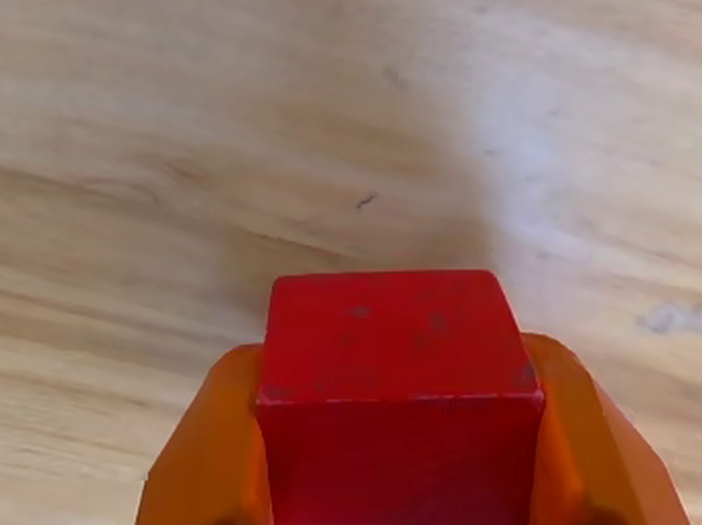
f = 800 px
Say the depth of the red cube at 398,400. A rough figure will do.
Answer:
about 112mm
If I'm looking through this camera, how far away is pixel 96,51? A rough figure will do.
Answer:
about 143mm
Note to self: check how much farther pixel 558,108 is from the camera than pixel 226,507. A rough figure will do.
Answer:
about 53mm
distance from camera to pixel 118,76? A rough figure will do.
Answer:
about 144mm
